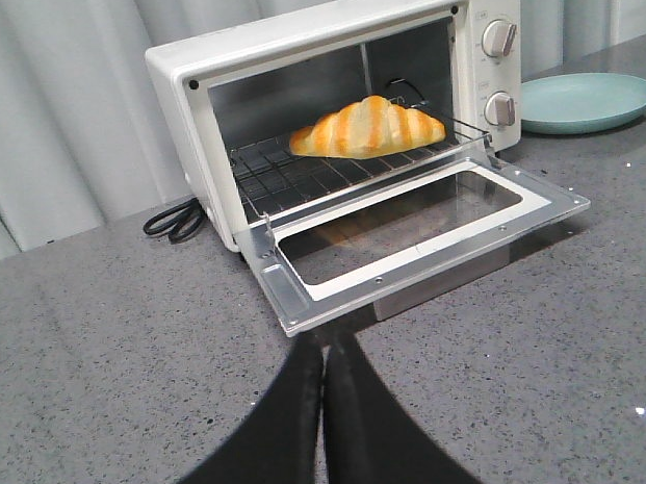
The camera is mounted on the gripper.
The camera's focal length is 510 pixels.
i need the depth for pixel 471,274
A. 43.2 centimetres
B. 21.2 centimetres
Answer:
A
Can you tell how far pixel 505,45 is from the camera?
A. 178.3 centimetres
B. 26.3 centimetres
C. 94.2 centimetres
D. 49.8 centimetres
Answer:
D
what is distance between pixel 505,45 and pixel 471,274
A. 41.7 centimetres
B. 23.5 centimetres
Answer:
B
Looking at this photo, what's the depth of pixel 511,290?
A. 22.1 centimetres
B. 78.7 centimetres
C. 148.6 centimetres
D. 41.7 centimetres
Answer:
D
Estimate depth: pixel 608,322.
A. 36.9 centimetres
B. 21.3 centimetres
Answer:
A
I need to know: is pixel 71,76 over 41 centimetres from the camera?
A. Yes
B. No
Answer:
A
